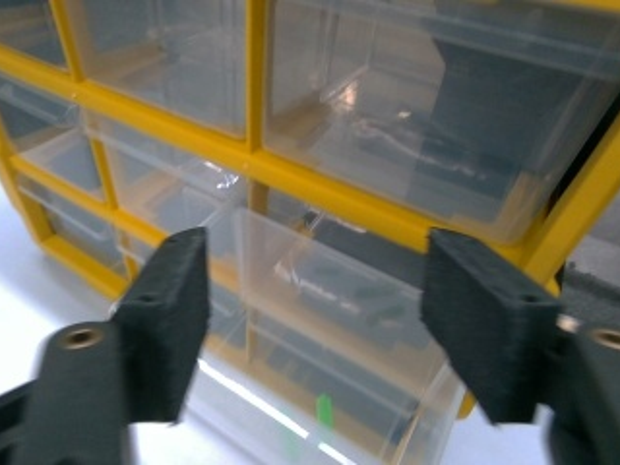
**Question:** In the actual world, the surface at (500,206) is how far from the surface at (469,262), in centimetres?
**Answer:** approx. 7 cm

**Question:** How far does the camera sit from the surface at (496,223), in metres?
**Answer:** approx. 0.16 m

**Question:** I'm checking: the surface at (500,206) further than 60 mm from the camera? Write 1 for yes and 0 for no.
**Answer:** 1

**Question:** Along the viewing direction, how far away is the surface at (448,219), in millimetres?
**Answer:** approx. 167 mm

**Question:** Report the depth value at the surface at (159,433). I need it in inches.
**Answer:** approx. 12 in

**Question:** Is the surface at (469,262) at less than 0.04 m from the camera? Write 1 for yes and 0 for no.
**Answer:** 0

